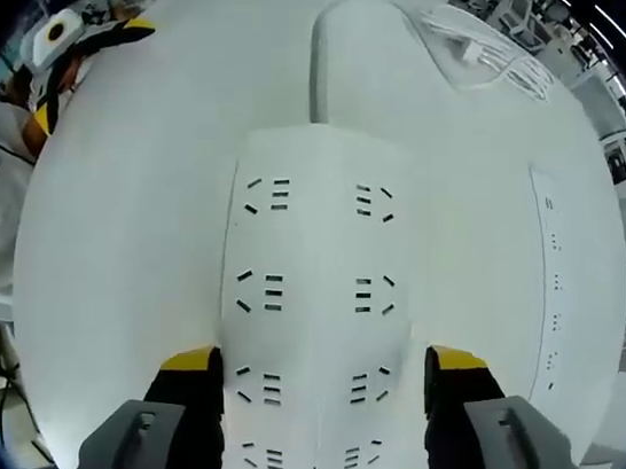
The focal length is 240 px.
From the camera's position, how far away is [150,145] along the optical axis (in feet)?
0.46

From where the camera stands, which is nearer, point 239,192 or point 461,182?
point 239,192

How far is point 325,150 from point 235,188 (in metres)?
0.05

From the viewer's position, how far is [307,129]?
119 mm

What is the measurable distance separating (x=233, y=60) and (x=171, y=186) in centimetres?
12.6

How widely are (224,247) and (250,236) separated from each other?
0.107ft

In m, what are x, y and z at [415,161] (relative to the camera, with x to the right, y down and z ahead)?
(0.070, -0.051, 0.151)

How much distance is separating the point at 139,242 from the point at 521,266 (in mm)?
281

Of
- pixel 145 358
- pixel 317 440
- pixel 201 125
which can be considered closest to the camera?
pixel 317 440

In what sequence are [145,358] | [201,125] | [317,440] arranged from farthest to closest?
[201,125]
[145,358]
[317,440]

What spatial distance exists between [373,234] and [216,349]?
0.09 m

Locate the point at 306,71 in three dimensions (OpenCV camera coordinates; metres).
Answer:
(-0.007, -0.131, 0.163)

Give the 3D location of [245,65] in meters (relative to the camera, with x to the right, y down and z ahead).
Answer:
(-0.057, -0.141, 0.162)

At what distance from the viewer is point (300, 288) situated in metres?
0.10

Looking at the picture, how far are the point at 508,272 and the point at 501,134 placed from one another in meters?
0.14

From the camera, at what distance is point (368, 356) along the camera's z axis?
94 mm

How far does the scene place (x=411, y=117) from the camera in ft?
0.53

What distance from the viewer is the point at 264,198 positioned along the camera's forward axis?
0.359ft

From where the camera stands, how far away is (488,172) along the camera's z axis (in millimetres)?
157

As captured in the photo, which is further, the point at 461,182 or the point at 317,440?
the point at 461,182

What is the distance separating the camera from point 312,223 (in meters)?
0.10

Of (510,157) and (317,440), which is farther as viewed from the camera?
(510,157)

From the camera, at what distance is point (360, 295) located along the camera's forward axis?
0.10m
